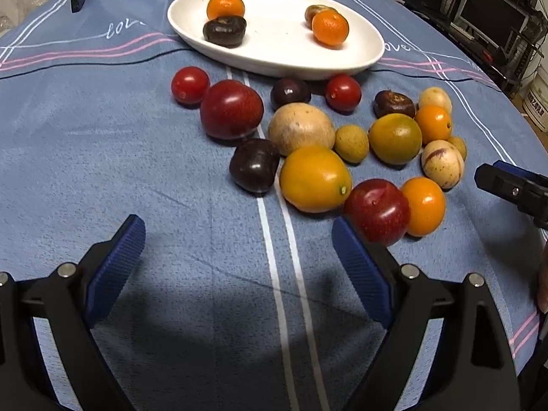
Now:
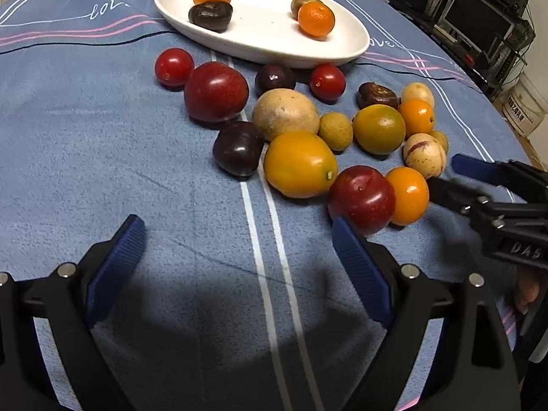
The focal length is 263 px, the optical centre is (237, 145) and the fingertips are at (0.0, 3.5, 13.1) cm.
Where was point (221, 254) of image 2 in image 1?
[238, 268]
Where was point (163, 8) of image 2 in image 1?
[176, 26]
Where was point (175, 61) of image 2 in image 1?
[191, 80]
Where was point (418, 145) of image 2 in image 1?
[435, 152]
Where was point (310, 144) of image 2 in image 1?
[324, 159]
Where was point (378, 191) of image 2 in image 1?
[391, 204]
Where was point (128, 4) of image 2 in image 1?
[143, 23]
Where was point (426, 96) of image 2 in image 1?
[443, 101]
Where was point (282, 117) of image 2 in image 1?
[297, 132]
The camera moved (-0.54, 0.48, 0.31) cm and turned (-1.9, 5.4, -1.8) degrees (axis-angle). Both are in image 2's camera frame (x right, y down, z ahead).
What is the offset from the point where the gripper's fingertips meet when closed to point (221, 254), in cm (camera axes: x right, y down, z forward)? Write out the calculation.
Match in image 1: (238, 268)
Lens distortion: small
Corrected for the turn = (238, 268) rotated by (1.9, -5.4, 1.8) degrees = (210, 258)
Shift in x = 210 - 221 = -11 px
Pixels from centre = 210 - 237 = -27 px
Depth = (focal length × move right - pixels from centre × move ahead) / shift = (263 × (-0.54) - (-27) × 0.31) / (-11) = (-142.02 - (-8.37)) / (-11) = -133.65 / (-11) = 12.2 cm
Right of the camera ≈ -0.8 cm
Down from the camera ≈ 5.4 cm
From the fingertips = (right, down, depth) - fingertips = (-0.8, 5.4, 12.2) - (0.0, 3.5, 13.1) = (-0.8, 1.9, -0.9) cm
Between the fingers? maybe
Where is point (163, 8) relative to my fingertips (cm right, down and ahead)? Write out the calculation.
Match in image 1: (176, 26)
Lens distortion: too large to triangulate
Depth ≈ 23.7 cm
Right of the camera ≈ -7.7 cm
Down from the camera ≈ -14.1 cm
From the fingertips = (right, down, depth) - fingertips = (-7.7, -14.1, 23.7) - (0.0, 3.5, 13.1) = (-7.7, -17.6, 10.6) cm
Between the fingers? no
